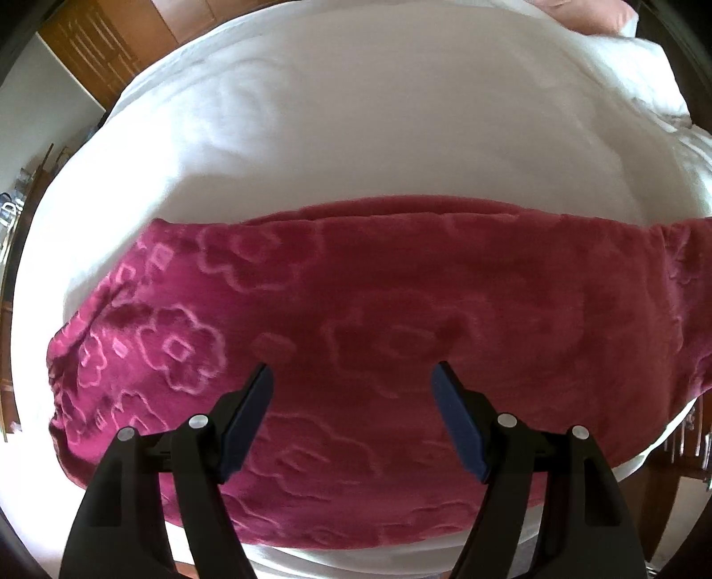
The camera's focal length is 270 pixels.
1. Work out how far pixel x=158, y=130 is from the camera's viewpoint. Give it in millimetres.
274 millimetres
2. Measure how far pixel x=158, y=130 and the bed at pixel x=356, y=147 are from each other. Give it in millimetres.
316 millimetres
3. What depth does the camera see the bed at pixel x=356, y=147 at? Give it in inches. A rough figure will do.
9 inches
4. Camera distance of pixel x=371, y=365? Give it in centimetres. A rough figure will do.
21 centimetres
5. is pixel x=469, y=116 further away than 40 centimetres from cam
no
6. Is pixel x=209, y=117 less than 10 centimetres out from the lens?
no
